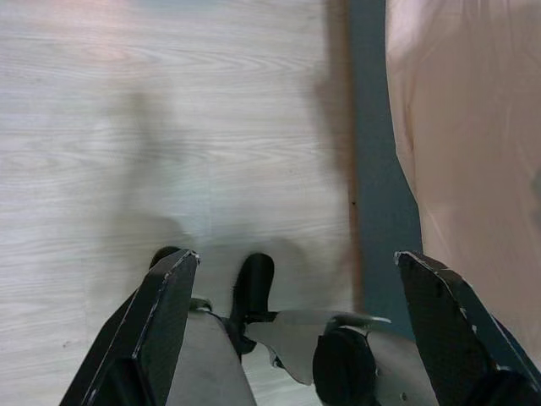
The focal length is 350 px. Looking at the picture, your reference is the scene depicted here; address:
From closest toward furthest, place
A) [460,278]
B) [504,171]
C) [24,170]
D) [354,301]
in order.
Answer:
1. [460,278]
2. [504,171]
3. [24,170]
4. [354,301]

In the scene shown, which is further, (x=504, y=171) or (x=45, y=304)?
(x=45, y=304)

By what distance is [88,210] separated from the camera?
0.589 meters

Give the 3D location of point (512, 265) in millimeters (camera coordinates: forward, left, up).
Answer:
(390, -275, -73)

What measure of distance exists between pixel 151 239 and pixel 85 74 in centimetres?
31.1

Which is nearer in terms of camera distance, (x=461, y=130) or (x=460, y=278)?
(x=460, y=278)

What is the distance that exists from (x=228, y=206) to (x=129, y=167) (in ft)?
0.634

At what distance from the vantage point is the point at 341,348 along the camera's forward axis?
32.4cm

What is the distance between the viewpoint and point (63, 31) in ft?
1.922

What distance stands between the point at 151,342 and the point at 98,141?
610 millimetres

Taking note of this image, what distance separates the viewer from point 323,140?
2.381 feet

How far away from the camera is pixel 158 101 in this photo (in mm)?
629

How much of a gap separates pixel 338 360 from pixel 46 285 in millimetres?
502

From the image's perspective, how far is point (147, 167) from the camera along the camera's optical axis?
0.614 metres

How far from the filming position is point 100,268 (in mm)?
594

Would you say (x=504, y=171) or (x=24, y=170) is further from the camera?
(x=24, y=170)

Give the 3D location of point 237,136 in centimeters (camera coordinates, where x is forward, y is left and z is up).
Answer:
(67.3, 6.7, 12.7)

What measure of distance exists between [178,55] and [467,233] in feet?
1.856

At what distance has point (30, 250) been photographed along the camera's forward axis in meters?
0.572

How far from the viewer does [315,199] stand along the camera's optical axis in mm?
718

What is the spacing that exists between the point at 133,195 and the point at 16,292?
239mm

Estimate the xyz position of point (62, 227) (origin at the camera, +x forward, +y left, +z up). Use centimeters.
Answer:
(57.9, 35.4, -4.5)

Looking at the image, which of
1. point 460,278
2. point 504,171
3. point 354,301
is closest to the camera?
point 460,278
